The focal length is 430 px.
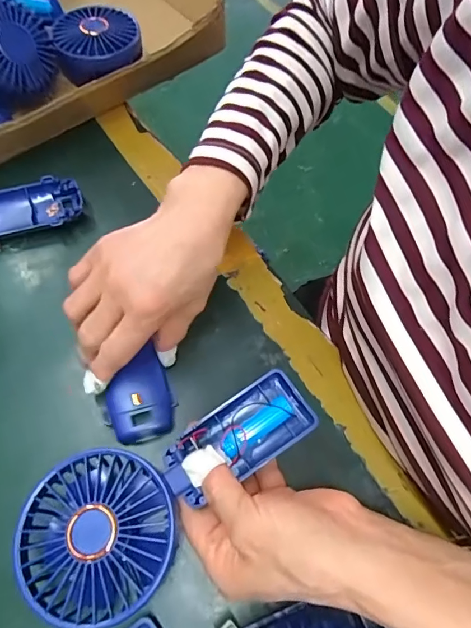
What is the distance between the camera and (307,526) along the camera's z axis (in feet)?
0.685

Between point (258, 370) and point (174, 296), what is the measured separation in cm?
9.8

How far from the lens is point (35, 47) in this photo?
0.391m

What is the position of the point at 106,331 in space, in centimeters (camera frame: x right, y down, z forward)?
(-8.1, 1.1, 26.8)

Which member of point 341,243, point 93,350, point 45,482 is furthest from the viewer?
point 341,243

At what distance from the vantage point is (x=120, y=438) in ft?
0.949

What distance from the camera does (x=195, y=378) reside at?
1.036 ft

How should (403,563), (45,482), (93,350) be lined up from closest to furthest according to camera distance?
(403,563)
(45,482)
(93,350)

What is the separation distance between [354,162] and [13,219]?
1140 mm

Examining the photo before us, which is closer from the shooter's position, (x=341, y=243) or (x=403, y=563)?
(x=403, y=563)

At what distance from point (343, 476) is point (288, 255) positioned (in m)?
1.016

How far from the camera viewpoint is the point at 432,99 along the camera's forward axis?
0.708 ft

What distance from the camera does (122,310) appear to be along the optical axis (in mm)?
262

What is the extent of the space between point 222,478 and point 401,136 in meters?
0.210

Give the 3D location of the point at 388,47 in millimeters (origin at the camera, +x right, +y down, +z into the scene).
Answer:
(96, -167, 268)

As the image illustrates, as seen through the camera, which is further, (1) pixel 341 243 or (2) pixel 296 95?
(1) pixel 341 243

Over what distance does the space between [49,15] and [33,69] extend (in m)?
0.085

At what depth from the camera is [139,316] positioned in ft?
0.836

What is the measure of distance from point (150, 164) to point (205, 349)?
0.655ft

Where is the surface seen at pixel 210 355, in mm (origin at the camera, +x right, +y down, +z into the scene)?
(-19, 31, 323)

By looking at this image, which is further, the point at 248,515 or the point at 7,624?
the point at 7,624

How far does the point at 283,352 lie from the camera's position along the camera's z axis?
1.084 ft

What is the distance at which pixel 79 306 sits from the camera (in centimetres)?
27.5
